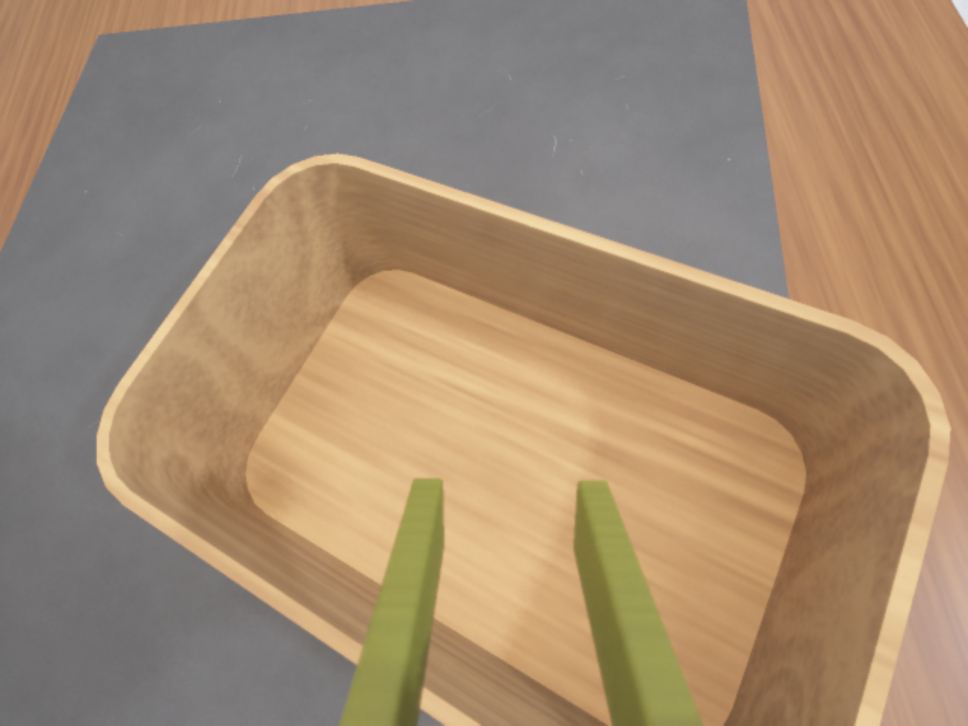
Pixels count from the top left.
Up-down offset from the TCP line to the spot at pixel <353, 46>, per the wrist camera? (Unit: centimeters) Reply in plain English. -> About 14.3 centimetres up.
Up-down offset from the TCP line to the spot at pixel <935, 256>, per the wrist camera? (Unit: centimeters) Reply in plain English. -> About 3.3 centimetres up.
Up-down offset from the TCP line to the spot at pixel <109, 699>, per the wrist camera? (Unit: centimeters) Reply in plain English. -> About 12.8 centimetres down.
